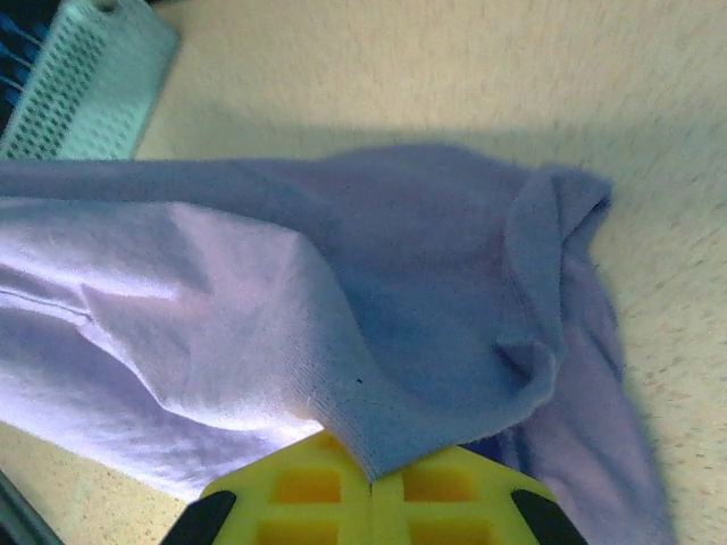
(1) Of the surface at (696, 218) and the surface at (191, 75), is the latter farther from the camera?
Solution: Yes.
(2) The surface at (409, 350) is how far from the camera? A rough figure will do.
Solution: 25cm.
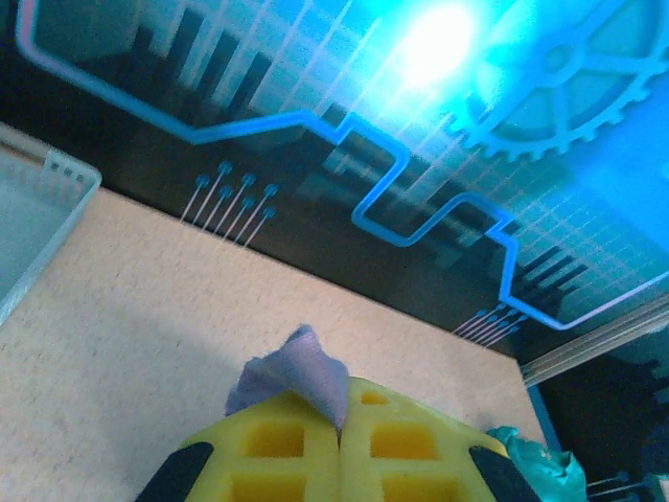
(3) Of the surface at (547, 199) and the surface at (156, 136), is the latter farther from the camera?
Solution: No.
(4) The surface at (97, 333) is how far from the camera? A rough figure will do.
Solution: 47cm.
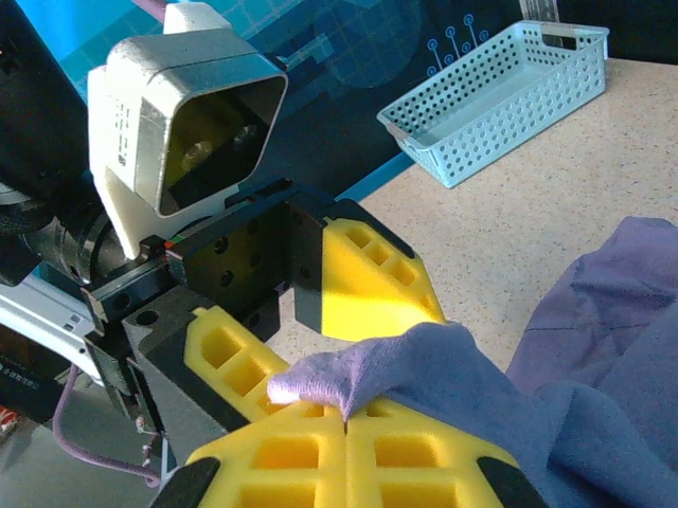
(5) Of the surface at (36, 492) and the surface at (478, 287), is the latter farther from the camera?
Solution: No.
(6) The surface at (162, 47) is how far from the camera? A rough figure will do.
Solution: 10cm.
